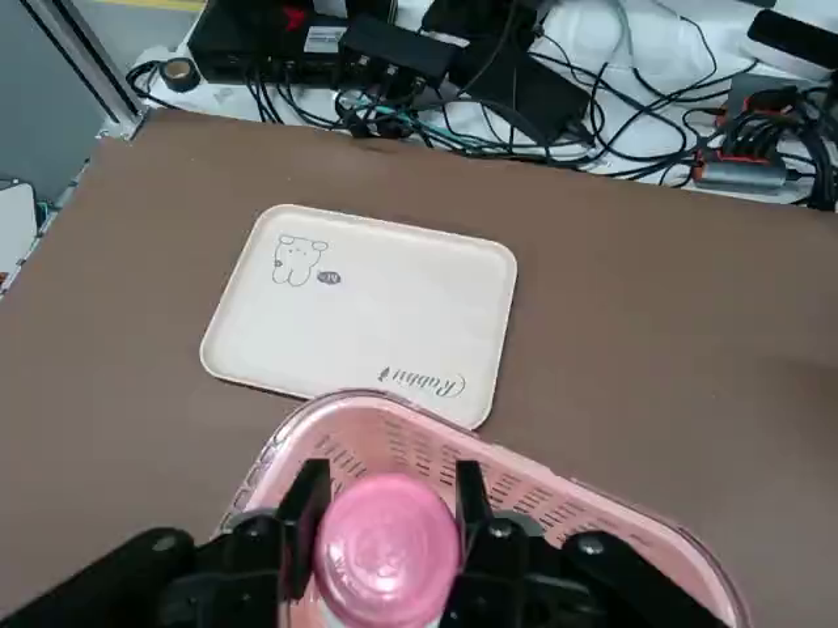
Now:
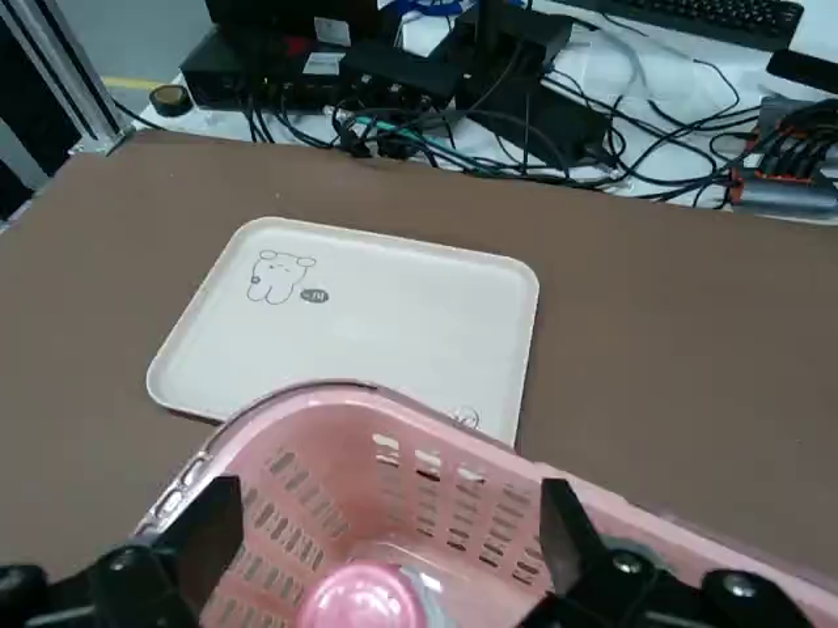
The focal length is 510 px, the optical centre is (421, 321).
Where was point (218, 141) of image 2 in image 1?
[229, 122]
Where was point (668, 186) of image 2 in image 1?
[641, 162]
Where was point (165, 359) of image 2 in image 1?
[211, 336]
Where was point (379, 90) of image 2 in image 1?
[376, 72]
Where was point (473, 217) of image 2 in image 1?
[463, 200]
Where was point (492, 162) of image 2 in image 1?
[482, 141]
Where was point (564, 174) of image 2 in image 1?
[546, 153]
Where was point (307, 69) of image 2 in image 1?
[307, 47]
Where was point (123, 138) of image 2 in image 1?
[143, 119]
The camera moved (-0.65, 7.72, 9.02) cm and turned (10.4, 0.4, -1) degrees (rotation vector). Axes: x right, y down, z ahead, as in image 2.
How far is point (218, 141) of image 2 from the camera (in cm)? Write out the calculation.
In image 1: (229, 122)
Lens distortion: small
Corrected for the turn = (229, 122) rotated by (-10.4, -0.4, 1) degrees = (238, 219)
Parallax in y = 219 − 141 = 78 px
Pixels from centre = 219 − 321 = -102 px
Depth = (focal length × move down − pixels from centre × move ahead) ÷ parallax = (510 × 7.72 − (-102) × 9.02) ÷ 78 = (3937.2 − (-920.04)) ÷ 78 = 4857.24 ÷ 78 = 62.3 cm
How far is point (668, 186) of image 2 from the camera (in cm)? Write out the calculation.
In image 1: (641, 162)
Lens distortion: small
Corrected for the turn = (641, 162) rotated by (-10.4, -0.4, 1) degrees = (630, 263)
Parallax in y = 263 − 186 = 77 px
Pixels from centre = 263 − 321 = -58 px
Depth = (focal length × move down − pixels from centre × move ahead) ÷ parallax = (510 × 7.72 − (-58) × 9.02) ÷ 77 = (3937.2 − (-523.16)) ÷ 77 = 4460.36 ÷ 77 = 57.9 cm
